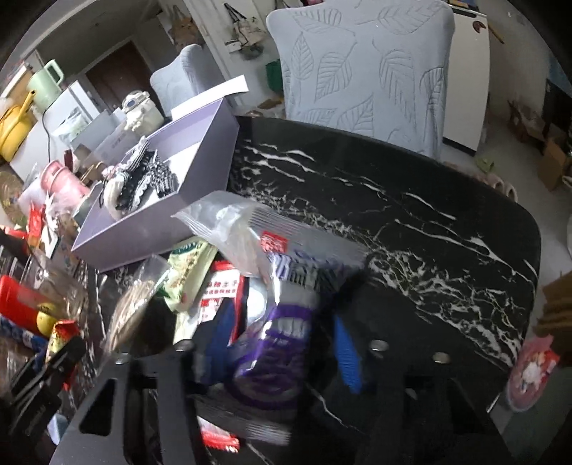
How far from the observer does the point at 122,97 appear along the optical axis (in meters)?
2.21

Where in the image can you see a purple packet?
[275,354]

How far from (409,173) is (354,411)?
0.598ft

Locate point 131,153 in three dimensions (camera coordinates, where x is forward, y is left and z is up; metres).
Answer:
(0.313, 0.278, 0.166)

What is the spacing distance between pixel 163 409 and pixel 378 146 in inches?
9.68

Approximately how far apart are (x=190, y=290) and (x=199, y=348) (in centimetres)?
7.6

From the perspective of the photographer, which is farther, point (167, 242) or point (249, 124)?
point (249, 124)

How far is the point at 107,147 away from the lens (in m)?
0.44

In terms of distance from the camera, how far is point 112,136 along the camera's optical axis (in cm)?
45.8

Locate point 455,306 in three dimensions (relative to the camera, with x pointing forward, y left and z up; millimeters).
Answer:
(98, -105, -38)

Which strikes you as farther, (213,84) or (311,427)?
(213,84)

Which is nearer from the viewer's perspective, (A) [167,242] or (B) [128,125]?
(A) [167,242]

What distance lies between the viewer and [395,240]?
13.5cm

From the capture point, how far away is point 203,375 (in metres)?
0.07

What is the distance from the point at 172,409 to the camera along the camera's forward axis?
0.04 meters

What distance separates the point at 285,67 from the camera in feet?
1.40

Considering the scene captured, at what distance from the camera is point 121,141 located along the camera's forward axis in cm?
49.2

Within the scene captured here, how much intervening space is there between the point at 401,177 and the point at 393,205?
3.4 cm
